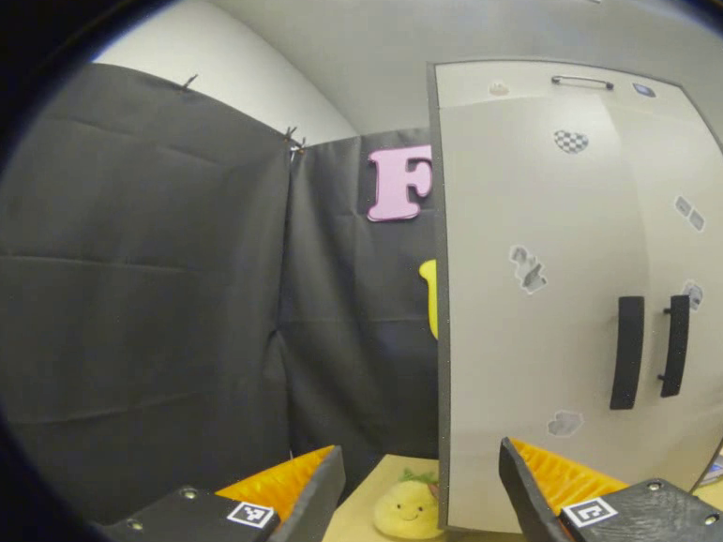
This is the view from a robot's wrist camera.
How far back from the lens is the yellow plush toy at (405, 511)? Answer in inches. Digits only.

17.2

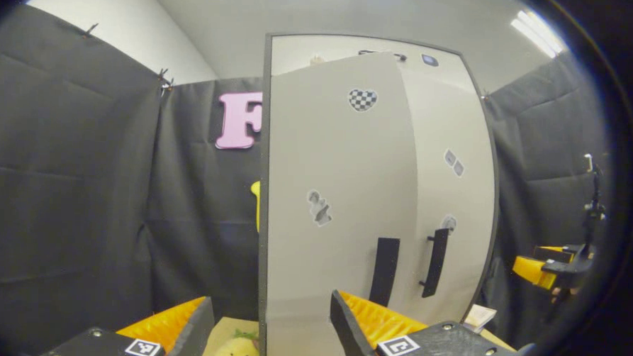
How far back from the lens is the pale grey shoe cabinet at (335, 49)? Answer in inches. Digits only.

18.9

